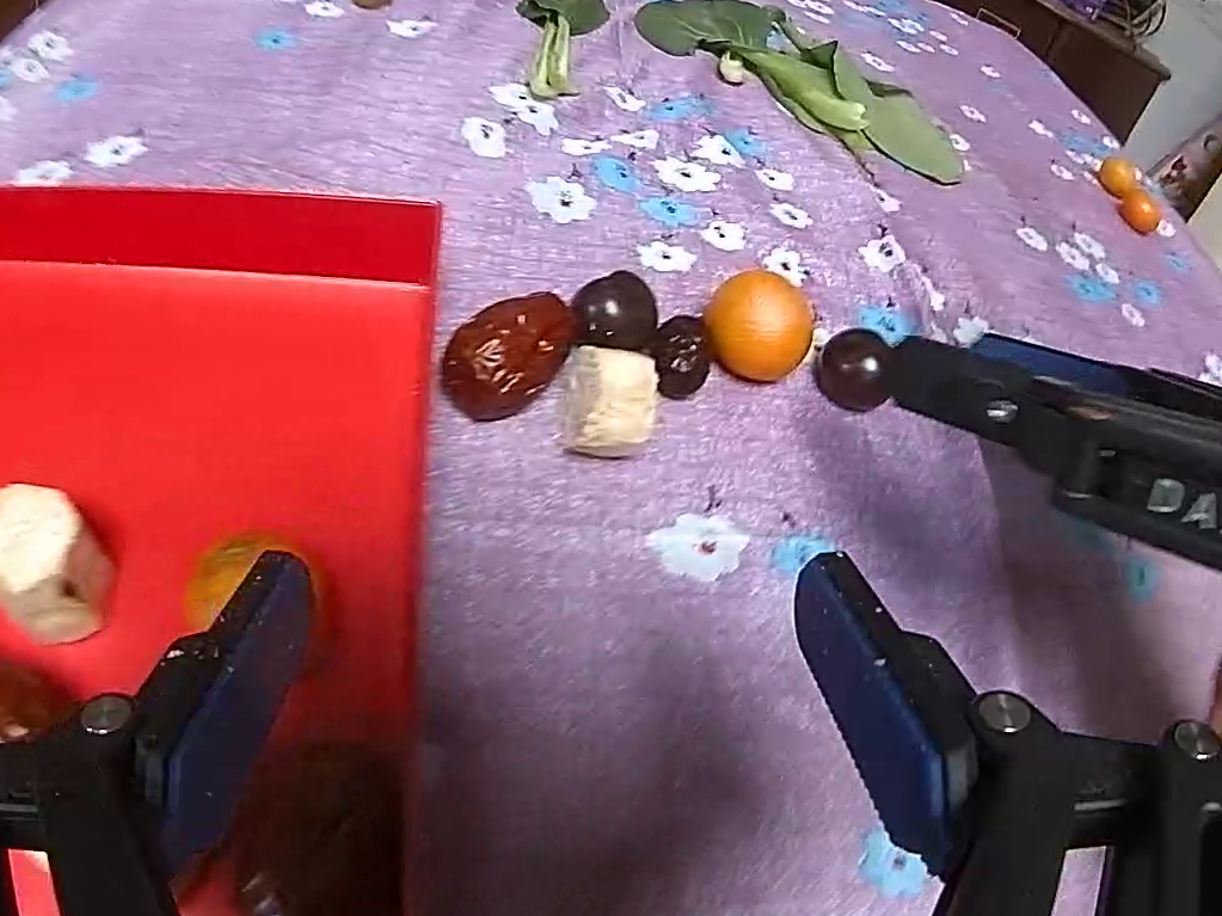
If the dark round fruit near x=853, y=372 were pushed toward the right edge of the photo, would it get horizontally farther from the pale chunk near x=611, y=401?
Yes.

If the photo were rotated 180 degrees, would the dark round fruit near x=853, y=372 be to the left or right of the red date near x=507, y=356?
Left.

